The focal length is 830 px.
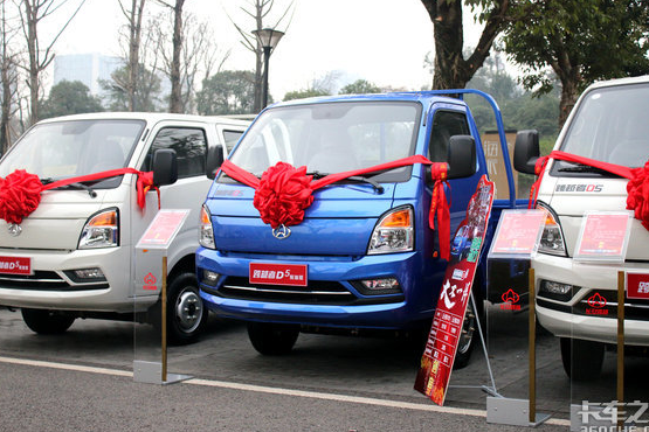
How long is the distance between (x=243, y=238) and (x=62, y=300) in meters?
1.85

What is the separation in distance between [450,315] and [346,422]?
1042 mm

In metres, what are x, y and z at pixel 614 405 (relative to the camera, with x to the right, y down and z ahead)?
(1.66, 1.08, 4.73)

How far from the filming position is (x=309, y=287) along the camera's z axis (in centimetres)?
593

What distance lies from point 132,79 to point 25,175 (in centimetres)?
1852

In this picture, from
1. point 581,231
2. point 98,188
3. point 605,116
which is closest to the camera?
point 581,231

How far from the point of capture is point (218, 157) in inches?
287

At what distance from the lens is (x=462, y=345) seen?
20.8ft

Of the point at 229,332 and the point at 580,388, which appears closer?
the point at 580,388

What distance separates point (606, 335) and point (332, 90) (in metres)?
41.8

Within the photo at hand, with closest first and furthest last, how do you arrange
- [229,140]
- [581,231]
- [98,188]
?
[581,231] < [98,188] < [229,140]

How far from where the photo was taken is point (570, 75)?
22.9m

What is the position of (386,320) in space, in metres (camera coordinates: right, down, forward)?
(0.43, 0.73, 5.79)

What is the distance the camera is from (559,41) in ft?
69.0

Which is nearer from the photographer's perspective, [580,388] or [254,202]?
[580,388]

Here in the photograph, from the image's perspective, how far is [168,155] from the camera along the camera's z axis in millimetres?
7336

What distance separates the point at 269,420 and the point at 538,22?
10827mm

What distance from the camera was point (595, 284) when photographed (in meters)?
4.91

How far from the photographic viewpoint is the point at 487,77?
75.9 m

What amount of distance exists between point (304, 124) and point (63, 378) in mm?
2759

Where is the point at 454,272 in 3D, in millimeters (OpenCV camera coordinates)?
(889, 388, 5677)

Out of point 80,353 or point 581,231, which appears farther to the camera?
point 80,353

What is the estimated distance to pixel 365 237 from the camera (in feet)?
19.1
